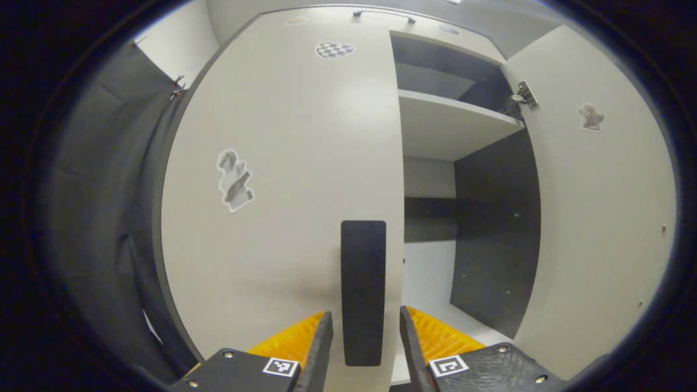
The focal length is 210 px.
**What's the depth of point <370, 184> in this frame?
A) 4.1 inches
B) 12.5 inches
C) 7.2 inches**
C

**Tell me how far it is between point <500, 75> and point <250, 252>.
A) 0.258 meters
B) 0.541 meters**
B

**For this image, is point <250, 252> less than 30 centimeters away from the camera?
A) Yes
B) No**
A

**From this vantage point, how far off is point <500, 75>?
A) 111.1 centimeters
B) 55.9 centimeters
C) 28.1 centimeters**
C

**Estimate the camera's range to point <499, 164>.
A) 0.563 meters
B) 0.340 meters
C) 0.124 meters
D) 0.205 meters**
B

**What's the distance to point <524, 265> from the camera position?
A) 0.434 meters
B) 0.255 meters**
B

